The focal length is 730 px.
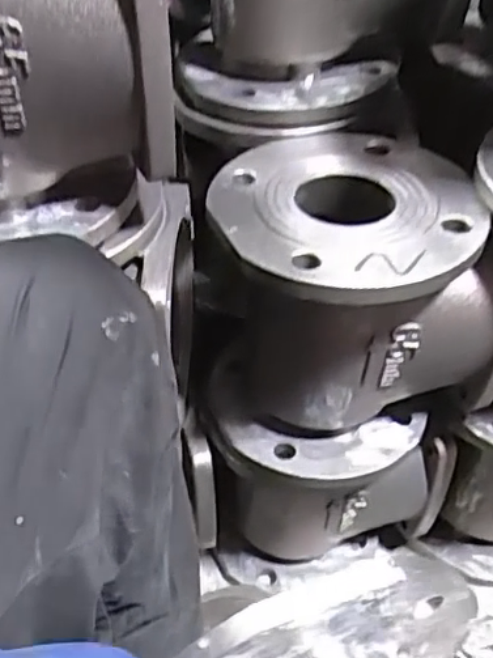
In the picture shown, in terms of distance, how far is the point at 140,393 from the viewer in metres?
0.359

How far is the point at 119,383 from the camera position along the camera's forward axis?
1.151ft

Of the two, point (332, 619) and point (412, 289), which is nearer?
point (332, 619)

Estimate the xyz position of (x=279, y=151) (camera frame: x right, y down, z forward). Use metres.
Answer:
(0.021, -0.125, 0.558)

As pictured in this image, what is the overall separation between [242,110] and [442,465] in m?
0.333

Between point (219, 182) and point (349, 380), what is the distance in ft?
0.543

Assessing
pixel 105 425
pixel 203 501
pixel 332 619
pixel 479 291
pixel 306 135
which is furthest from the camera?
pixel 203 501

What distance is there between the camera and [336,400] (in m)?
0.549

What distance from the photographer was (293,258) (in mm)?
459

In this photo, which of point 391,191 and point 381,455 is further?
point 381,455

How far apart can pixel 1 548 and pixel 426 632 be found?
0.681 feet

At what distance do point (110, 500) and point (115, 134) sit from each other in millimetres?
210

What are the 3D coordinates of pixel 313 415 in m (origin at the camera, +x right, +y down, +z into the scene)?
(0.049, 0.066, 0.559)

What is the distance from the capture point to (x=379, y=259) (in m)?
0.461

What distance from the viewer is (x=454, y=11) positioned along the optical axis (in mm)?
594

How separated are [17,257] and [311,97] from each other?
1.007 ft

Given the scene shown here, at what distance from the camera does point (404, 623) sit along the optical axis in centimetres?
33.7

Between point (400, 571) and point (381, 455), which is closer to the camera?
point (400, 571)

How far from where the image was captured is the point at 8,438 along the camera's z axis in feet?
1.032

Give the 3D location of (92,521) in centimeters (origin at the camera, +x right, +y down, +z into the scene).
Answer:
(-7.5, 9.4, 34.3)

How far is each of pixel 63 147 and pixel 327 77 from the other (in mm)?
249

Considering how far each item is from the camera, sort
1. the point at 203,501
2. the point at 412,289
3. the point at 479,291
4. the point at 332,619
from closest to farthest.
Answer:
the point at 332,619
the point at 412,289
the point at 479,291
the point at 203,501

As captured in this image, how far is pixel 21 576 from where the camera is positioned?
1.056 feet
